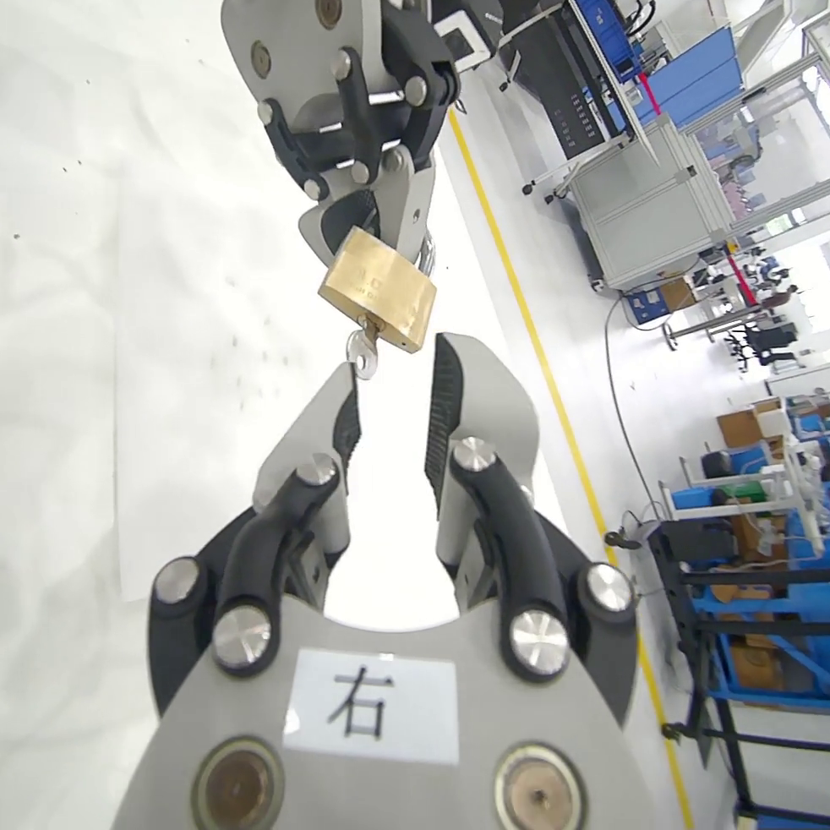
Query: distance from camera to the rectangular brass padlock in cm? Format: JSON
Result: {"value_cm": 14.4}
